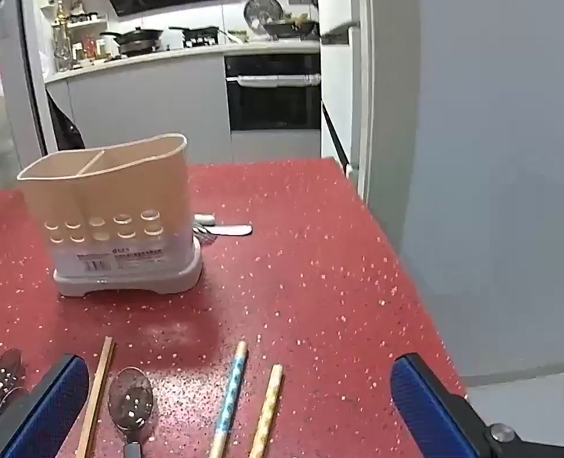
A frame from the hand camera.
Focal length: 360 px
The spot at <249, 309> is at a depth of 30.2 cm.
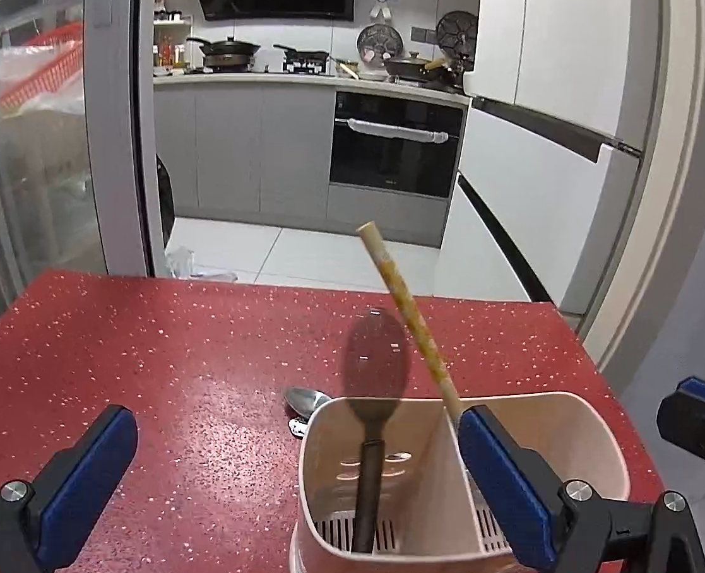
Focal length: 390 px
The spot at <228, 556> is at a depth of 19.9 cm.
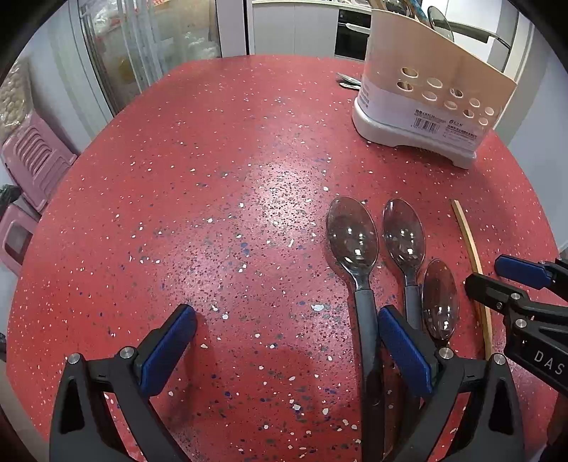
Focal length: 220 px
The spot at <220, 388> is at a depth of 9.3 cm.
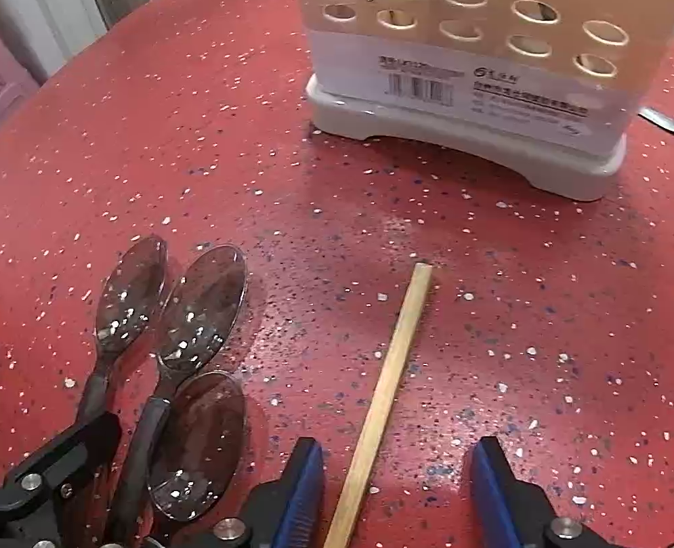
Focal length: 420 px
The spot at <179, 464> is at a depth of 11.5 cm.
